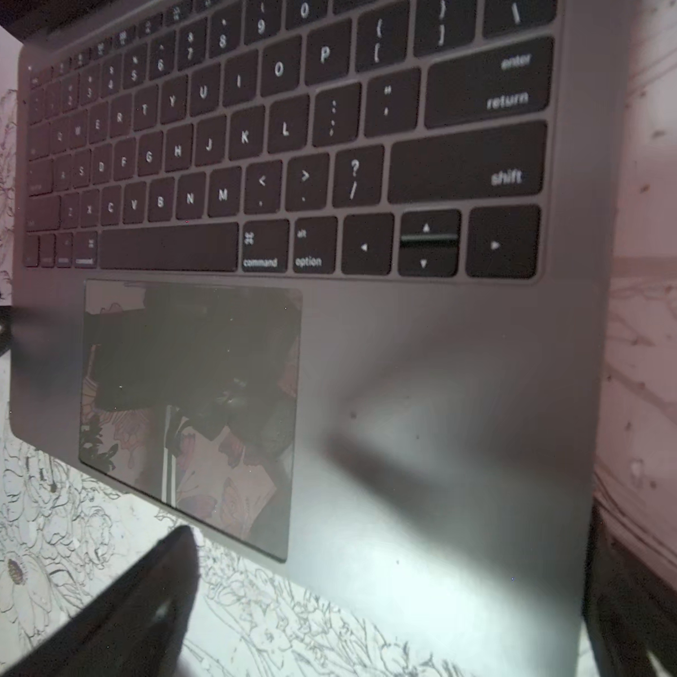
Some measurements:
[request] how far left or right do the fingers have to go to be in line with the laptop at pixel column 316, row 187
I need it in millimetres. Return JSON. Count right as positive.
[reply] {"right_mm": -23}
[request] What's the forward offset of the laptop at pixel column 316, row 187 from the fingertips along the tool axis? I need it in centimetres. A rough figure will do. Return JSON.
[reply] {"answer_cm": 7}
